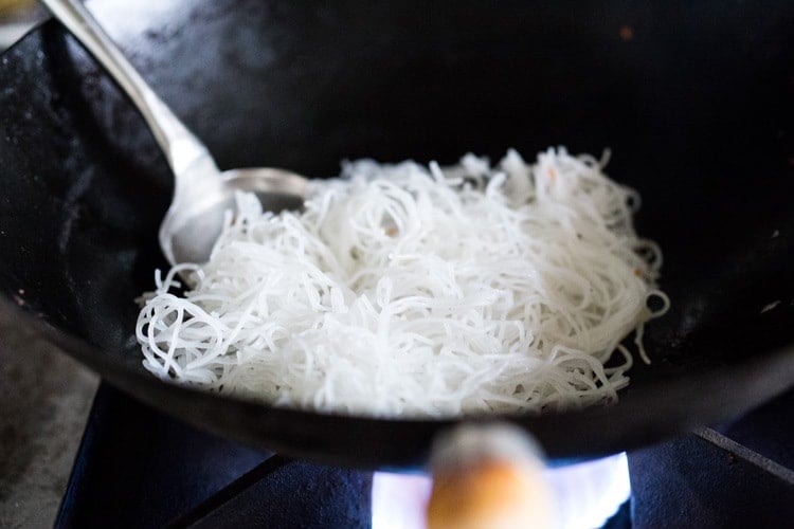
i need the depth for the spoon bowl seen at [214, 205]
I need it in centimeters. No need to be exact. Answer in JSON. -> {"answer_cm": 41}
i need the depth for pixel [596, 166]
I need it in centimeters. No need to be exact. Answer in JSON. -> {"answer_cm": 43}
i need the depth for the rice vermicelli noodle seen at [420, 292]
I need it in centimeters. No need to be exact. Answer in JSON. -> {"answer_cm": 38}
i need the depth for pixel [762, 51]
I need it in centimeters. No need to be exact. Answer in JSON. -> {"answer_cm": 39}
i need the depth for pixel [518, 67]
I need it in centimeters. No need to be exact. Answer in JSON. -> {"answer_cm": 43}
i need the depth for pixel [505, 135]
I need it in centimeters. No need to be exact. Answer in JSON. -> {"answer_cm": 45}
